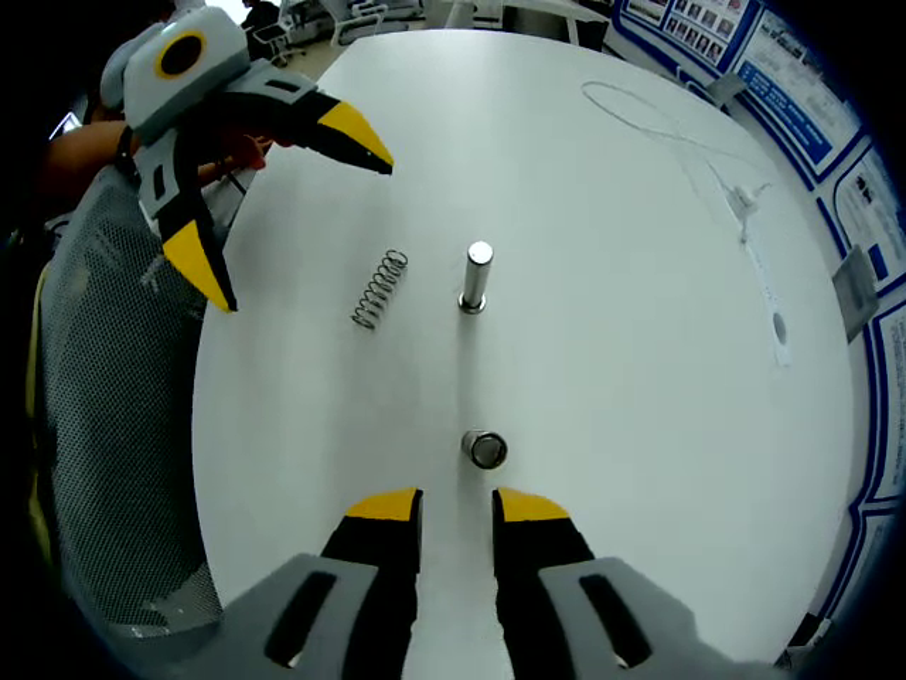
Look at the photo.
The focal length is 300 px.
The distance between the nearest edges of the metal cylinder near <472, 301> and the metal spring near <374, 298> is 4.2 centimeters.
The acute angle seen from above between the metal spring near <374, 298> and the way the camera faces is 21 deg.
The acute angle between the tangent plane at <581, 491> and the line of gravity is 90 deg.
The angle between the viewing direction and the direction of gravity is 16 deg.
